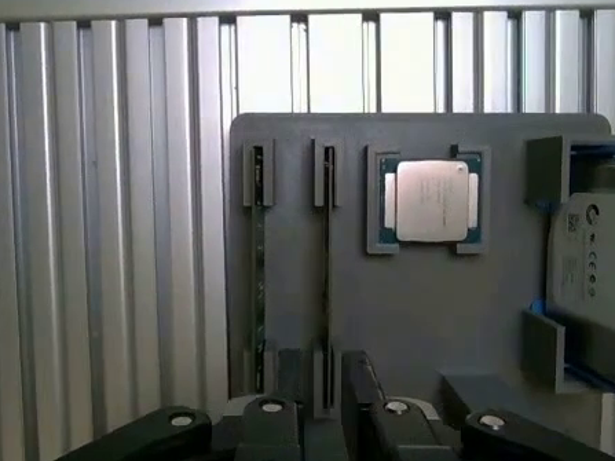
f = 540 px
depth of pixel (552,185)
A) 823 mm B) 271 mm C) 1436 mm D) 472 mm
B

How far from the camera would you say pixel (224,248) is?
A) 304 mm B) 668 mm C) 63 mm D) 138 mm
A

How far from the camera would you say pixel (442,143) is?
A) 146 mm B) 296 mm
B

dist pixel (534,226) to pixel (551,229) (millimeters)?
11 mm

